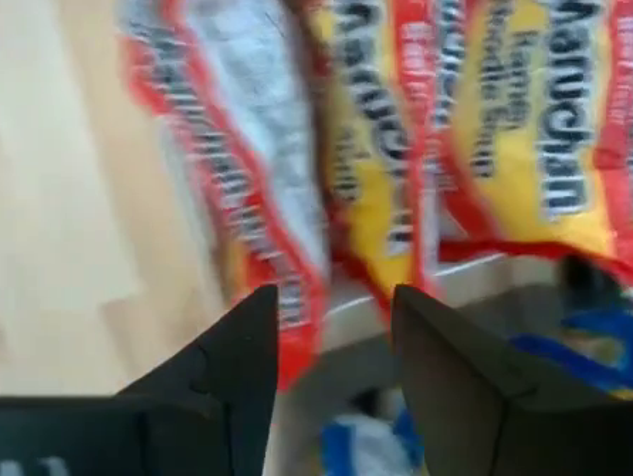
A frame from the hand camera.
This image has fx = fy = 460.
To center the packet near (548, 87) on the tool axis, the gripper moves 3in right and 2in up.
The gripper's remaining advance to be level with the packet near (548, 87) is 2in.
